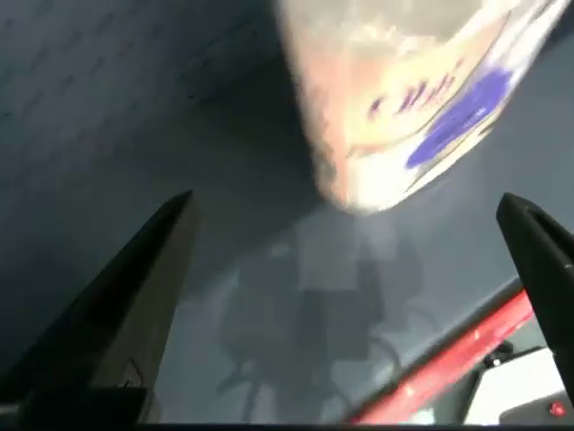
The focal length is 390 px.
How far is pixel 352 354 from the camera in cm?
28.0

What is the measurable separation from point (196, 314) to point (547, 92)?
1.144 feet

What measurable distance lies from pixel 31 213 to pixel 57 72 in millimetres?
153

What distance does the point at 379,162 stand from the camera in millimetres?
226

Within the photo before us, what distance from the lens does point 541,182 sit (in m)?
0.296

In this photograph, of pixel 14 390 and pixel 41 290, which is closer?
pixel 14 390

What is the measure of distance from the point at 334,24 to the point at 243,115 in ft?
0.803

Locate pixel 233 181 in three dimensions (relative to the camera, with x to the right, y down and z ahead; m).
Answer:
(-0.046, -0.030, 0.355)

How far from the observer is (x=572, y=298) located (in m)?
0.085

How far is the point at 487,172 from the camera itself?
309 mm

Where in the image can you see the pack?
(419,108)

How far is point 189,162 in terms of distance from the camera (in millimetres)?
372

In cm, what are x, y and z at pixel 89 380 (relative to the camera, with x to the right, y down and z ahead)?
(-3.4, 2.8, 7.1)

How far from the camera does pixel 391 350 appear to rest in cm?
27.5

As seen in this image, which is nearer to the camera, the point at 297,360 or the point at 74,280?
the point at 297,360

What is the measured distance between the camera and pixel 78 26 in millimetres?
291

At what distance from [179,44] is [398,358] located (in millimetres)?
301

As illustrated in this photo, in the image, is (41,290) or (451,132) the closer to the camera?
(451,132)
